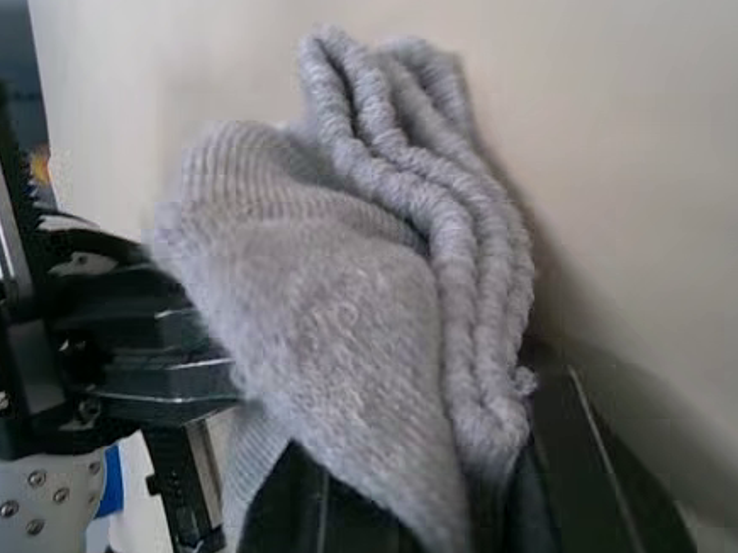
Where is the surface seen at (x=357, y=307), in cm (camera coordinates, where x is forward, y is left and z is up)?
(6.6, 0.1, -0.3)

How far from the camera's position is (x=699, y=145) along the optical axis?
72mm

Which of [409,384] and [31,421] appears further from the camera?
[31,421]

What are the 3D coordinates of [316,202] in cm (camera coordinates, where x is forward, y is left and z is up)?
(8.0, 0.6, 0.9)

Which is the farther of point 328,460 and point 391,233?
point 391,233

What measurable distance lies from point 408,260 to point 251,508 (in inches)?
1.17

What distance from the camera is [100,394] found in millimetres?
158

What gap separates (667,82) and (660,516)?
0.047 metres

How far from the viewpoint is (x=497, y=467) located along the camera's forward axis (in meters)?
0.064

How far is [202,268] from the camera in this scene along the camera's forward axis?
0.071 m

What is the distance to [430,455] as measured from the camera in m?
0.061

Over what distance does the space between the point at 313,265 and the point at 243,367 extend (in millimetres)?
12

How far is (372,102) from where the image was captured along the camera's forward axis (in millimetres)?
96

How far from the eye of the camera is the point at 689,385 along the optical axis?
3.05 inches

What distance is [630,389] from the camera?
0.277ft

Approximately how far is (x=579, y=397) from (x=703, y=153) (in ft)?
0.099

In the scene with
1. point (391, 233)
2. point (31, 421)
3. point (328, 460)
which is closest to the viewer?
point (328, 460)

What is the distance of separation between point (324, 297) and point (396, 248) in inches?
0.49

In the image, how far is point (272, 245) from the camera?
0.234 ft

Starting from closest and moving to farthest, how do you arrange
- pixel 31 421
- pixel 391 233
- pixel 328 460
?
pixel 328 460
pixel 391 233
pixel 31 421

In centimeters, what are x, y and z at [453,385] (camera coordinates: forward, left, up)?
(6.6, -0.9, -1.1)

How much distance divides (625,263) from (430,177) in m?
0.028
